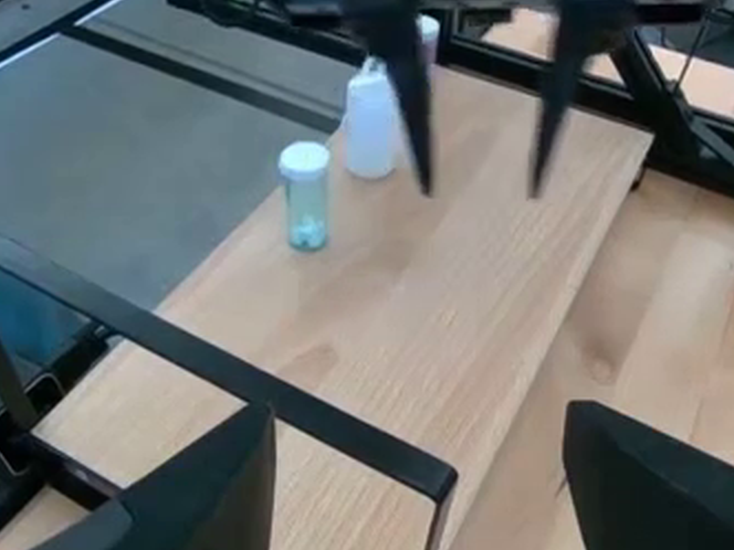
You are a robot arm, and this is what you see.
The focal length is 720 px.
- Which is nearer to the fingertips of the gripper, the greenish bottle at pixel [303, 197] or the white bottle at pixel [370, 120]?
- The greenish bottle
